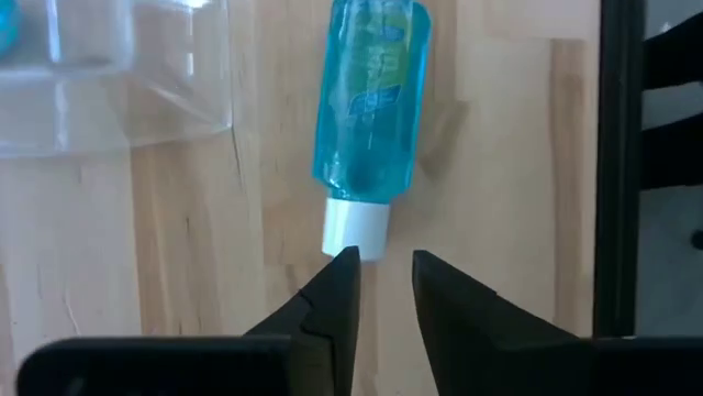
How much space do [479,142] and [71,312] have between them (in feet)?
0.552

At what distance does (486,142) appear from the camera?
14.4cm

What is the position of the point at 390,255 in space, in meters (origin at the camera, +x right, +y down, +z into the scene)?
(0.014, 0.022, 0.142)

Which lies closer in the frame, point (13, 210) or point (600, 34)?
point (13, 210)

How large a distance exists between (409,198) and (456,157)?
2.5cm

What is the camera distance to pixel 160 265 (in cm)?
13.2

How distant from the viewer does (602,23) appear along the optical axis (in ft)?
0.482

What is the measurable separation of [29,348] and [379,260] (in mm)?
133

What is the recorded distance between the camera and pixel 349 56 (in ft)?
0.395

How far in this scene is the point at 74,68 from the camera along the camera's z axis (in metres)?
0.124

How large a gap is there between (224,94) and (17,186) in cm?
7.9

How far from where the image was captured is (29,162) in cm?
12.4

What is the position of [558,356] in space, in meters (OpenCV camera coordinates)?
(0.024, 0.018, 0.042)

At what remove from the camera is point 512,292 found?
0.150 meters

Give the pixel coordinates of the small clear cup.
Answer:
[110,76]

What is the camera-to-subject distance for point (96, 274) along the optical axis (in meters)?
0.129

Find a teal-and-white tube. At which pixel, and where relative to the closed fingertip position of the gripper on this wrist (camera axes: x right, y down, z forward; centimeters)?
[368, 121], offset (-0.5, -4.6, 1.3)
